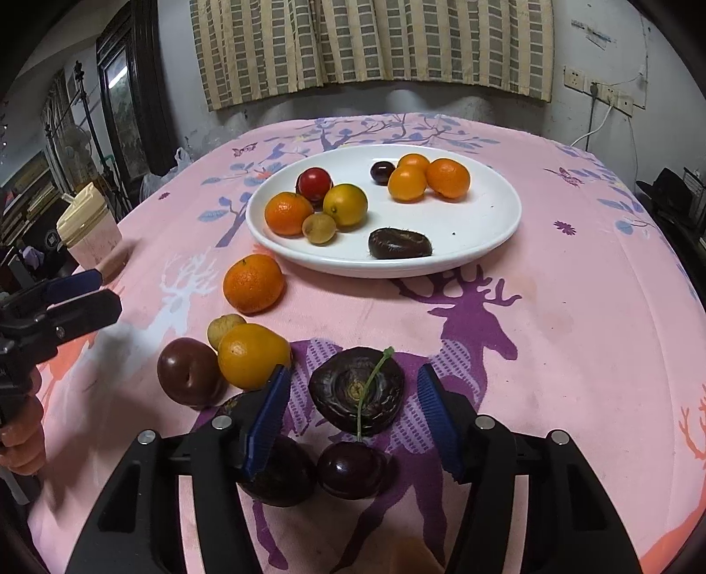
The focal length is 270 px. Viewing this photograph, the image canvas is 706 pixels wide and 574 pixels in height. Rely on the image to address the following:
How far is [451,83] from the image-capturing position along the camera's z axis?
69.7 cm

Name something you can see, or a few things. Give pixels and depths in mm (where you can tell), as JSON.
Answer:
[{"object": "cream lid", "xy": [82, 209]}, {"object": "wrinkled dark purple fruit", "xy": [358, 389], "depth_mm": 122}, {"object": "mandarin", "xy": [253, 283], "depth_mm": 169}, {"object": "cherry", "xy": [351, 470], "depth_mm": 96}, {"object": "white plate", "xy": [477, 221], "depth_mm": 226}, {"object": "orange-yellow fruit", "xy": [252, 356], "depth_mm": 131}]

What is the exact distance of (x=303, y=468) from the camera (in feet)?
0.32

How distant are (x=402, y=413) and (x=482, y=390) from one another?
1.79 inches

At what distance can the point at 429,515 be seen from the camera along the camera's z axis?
9.3 cm

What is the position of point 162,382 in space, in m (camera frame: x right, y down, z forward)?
(-0.110, 0.047, 0.122)

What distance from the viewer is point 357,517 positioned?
0.10m

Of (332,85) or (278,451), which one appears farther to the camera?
(332,85)

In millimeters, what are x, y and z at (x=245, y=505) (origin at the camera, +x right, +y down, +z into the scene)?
(-56, 104, 101)

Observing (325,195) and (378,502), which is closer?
(378,502)

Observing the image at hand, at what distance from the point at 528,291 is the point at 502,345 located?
56mm

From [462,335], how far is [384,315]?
0.05m

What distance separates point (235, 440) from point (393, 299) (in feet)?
0.44

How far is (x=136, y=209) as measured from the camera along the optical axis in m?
0.38

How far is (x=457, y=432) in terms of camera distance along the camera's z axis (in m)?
0.07

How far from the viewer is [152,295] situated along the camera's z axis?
21.5 centimetres

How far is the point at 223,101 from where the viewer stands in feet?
2.94

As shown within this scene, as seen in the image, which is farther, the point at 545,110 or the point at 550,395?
the point at 545,110
